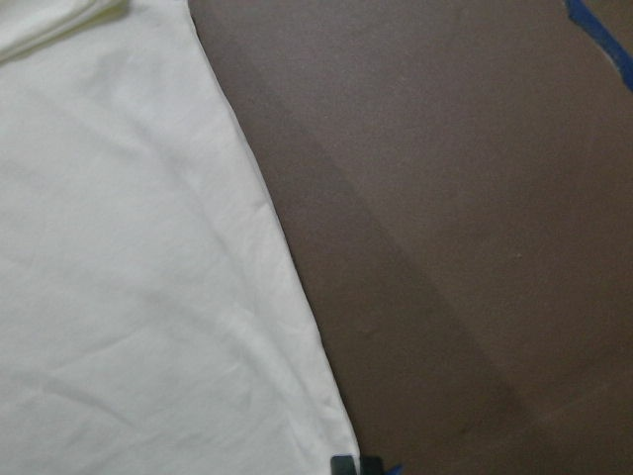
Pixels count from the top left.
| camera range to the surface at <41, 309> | 0.238 meters |
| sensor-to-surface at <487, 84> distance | 0.222 meters |
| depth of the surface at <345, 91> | 0.235 meters |
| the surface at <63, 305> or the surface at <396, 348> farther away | The surface at <63, 305> |
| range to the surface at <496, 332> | 0.196 meters |
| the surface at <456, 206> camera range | 0.211 meters |
